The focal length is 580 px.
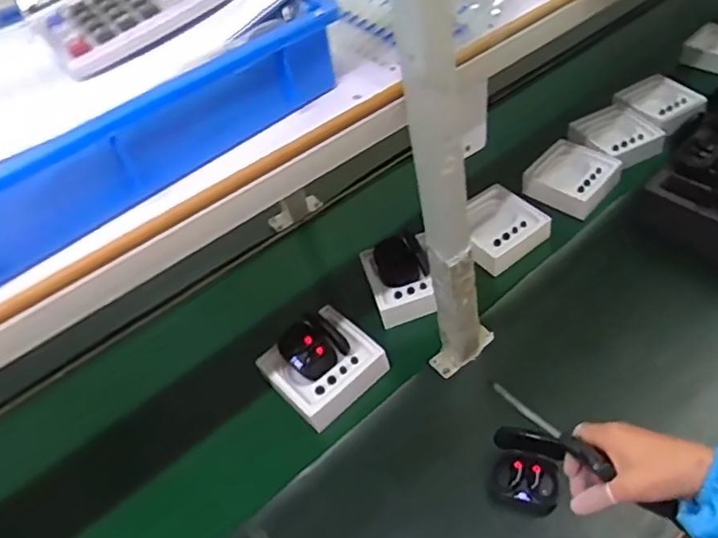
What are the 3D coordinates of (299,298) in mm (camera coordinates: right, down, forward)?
(-119, 61, 1275)

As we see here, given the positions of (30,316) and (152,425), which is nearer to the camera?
(30,316)

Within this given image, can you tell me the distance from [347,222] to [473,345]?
17.17 inches

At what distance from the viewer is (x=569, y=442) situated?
1.668ft

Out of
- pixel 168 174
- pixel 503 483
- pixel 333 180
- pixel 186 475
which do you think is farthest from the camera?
pixel 186 475

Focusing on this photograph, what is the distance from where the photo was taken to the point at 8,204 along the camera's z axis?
1.404ft

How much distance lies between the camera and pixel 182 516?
4.331 feet

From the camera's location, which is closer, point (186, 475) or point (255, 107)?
point (255, 107)

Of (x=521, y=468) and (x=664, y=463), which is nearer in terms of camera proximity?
(x=664, y=463)

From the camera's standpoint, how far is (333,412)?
2.722ft

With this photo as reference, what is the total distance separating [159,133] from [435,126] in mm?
238

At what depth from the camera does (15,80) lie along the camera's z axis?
51.7cm

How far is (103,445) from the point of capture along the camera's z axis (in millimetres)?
1373

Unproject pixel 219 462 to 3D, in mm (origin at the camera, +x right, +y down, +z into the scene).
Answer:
(-293, 420, 1363)

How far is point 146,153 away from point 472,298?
44.4 centimetres

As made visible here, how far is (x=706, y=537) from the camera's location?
41.9 cm

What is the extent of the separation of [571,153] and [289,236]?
0.57m

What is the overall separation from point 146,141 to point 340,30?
0.904 ft

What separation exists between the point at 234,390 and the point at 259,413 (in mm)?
78

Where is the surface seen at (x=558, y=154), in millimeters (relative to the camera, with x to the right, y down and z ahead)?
(375, -214, 1041)

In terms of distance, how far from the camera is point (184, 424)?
140.3 cm

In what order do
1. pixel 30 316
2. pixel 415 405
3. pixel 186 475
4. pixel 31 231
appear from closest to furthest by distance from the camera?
pixel 31 231
pixel 30 316
pixel 415 405
pixel 186 475

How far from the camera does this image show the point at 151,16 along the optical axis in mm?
500
